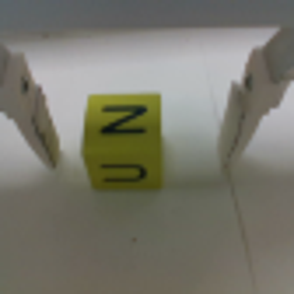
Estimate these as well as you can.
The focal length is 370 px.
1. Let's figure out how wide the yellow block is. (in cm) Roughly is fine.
Approximately 3 cm.
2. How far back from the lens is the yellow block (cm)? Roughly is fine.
Approximately 16 cm.
